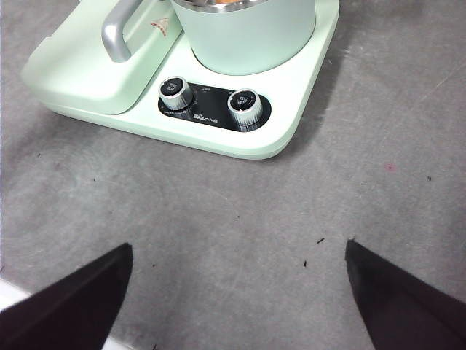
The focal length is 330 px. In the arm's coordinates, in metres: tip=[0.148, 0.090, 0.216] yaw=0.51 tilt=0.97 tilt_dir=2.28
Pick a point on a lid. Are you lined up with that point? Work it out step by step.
Lid: pixel (71, 72)
Going straight down, the gripper lands at: (302, 330)
Error right in the image ≈ -0.231 m
Error up in the image ≈ 0.270 m
Image right, in the arm's axes = (cos(yaw), sin(yaw)) = (cos(0.51), sin(0.51)) = (0.873, 0.488)
Image up, in the arm's axes = (-sin(yaw), cos(yaw)) = (-0.488, 0.873)
Move = error right × image right + error up × image up = -0.231 × (0.873, 0.488) + 0.270 × (-0.488, 0.873) = (-0.333, 0.123) m
Goal = tip + move = (0.148, 0.090) + (-0.333, 0.123) = (-0.185, 0.213) m
Distance to move = √((-0.333)² + 0.123²) = 0.355 m
Lined up (within 0.02 m)? 0.355 ≥ 0.02, so no
